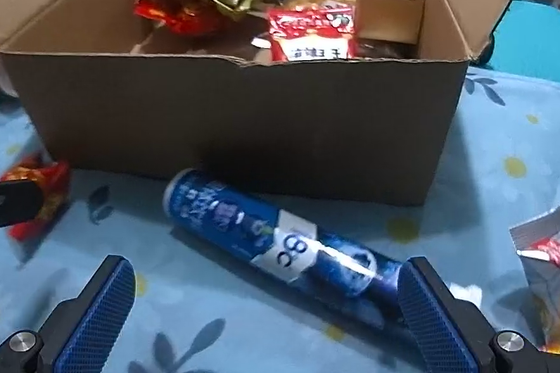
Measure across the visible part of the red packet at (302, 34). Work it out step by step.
Real size ≈ 5.7 cm
Opposite edges: (270, 36), (354, 31)
Apparent size = √((354 - 270)² + (36 - 31)²) = 84 px
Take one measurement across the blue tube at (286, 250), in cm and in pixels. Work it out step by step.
Real size ≈ 2.7 cm
Opposite edges: (275, 276), (301, 218)
Apparent size = √((301 - 275)² + (276 - 218)²) = 64 px
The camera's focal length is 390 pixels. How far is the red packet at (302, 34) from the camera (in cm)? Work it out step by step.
Distance = focal length · real size / apparent size = 390 · 5.7 / 84 = 26.5 cm
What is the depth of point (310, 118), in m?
0.157
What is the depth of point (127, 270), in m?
0.111
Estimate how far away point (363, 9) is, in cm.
23.9
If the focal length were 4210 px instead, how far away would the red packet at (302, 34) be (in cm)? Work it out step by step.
Distance = focal length · real size / apparent size = 4210 · 5.7 / 84 = 285.7 cm
